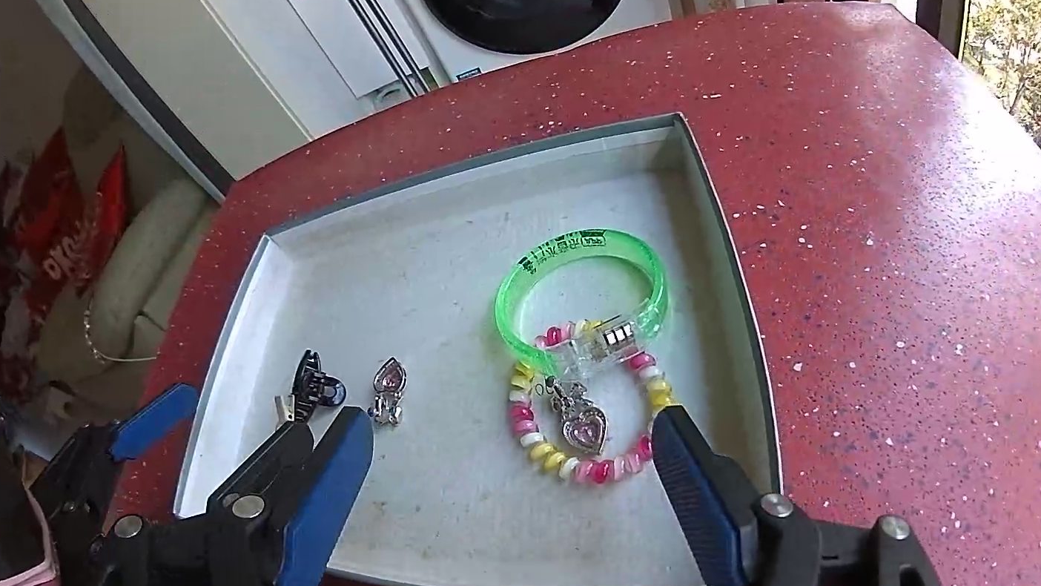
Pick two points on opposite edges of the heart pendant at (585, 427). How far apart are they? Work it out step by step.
Real size ≈ 1.8 cm
Edge pixels: (578, 449), (592, 406)
Apparent size = √((592 − 578)² + (449 − 406)²) = 45 px
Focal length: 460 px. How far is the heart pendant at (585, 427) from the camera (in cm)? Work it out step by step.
Depth = focal length × real size ÷ apparent size = 460 × 1.8 ÷ 45 = 18.4 cm
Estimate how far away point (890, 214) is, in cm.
16.8
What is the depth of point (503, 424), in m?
0.188
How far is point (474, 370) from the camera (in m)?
0.208
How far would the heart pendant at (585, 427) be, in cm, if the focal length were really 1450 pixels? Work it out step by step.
Depth = focal length × real size ÷ apparent size = 1450 × 1.8 ÷ 45 = 58.0 cm
